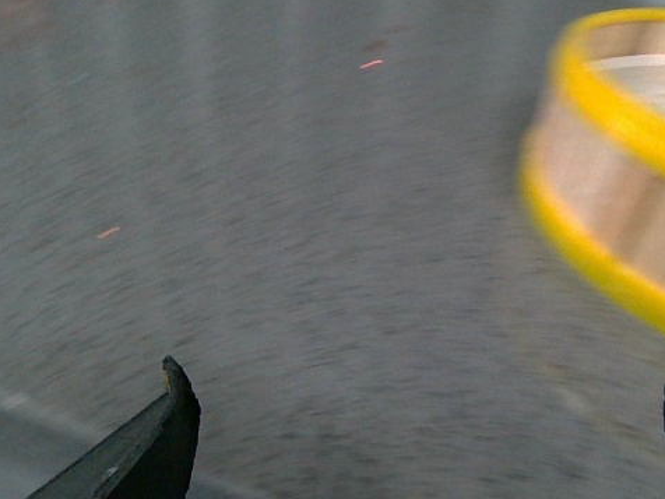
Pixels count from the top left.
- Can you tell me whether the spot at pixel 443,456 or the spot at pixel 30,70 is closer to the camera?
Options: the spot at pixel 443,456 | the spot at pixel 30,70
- the spot at pixel 443,456
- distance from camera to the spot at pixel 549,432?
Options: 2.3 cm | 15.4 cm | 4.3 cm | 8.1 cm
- 15.4 cm
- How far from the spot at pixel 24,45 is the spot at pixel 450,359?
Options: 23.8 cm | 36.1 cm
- 36.1 cm
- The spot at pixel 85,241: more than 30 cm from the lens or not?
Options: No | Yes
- No
